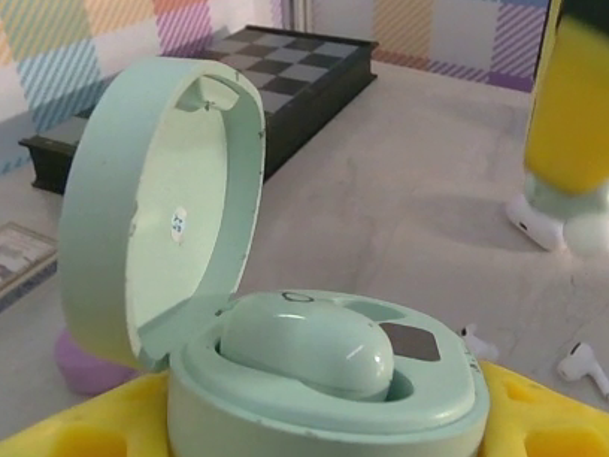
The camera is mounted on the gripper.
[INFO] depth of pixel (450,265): 40.2 cm
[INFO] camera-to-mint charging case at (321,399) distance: 6.0 cm
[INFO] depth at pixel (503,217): 44.8 cm
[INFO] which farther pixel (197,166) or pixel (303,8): pixel (303,8)
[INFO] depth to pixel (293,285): 39.2 cm
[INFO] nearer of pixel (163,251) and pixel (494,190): pixel (163,251)
